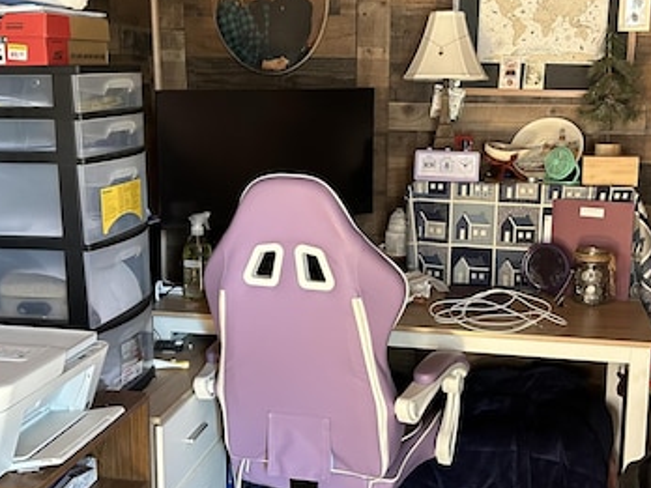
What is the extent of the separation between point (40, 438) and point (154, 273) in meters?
1.20

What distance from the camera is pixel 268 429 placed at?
2332 millimetres

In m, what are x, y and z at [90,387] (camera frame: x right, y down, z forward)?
(-0.50, 0.31, 1.98)

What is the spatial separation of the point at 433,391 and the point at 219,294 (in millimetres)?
581

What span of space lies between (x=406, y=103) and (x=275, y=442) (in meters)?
1.36

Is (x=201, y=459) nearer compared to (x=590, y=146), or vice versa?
(x=201, y=459)

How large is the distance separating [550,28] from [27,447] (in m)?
2.11

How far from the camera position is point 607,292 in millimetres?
2756

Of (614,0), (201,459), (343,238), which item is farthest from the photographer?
(614,0)

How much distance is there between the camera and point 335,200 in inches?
80.2

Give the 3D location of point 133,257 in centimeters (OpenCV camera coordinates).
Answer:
(-49, 3, 239)

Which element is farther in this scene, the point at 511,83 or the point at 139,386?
the point at 511,83

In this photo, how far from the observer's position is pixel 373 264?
208 cm

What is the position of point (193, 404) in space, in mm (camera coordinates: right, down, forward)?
(-343, 419, 2425)

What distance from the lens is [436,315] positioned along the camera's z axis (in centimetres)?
265

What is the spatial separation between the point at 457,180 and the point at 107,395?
1.32 m

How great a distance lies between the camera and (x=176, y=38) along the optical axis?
3.30 meters

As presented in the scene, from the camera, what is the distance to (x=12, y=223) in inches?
86.3

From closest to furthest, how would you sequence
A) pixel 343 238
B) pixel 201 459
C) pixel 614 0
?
1. pixel 343 238
2. pixel 201 459
3. pixel 614 0

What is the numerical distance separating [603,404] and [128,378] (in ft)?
4.88

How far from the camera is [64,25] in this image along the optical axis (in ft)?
7.00

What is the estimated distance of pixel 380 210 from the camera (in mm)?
3270
